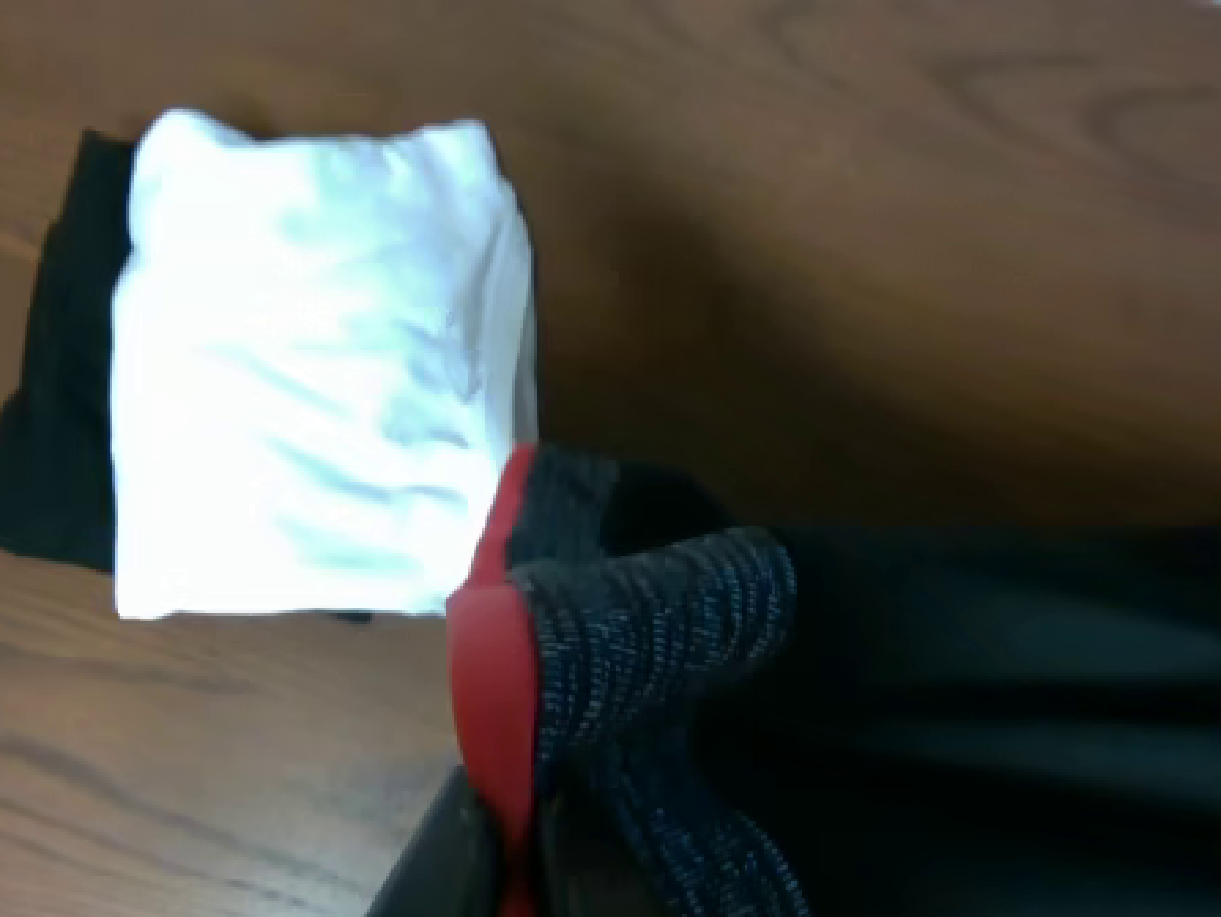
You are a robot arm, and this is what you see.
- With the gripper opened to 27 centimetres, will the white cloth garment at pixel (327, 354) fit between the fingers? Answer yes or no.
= Yes
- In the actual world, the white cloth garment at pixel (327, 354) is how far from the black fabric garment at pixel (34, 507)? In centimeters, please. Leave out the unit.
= 14.0
